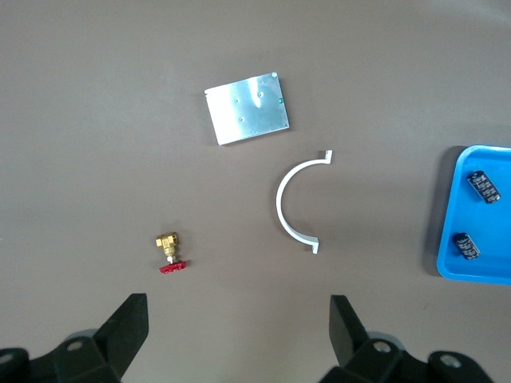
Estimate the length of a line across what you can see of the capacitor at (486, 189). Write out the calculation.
Physical size ≈ 6.9 cm
Opposite edges: (472, 172), (495, 201)
Apparent size = √((495 - 472)² + (201 - 172)²) = 37 px
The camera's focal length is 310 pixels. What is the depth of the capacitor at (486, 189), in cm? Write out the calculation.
Distance from the camera = focal length × physical size / apparent size = 310 × 6.9 / 37 = 57.8 cm
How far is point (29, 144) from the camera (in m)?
0.59
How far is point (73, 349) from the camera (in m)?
0.10
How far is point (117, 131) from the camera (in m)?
0.59
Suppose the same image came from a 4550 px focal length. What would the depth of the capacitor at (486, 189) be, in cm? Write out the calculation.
Distance from the camera = focal length × physical size / apparent size = 4550 × 6.9 / 37 = 848.5 cm
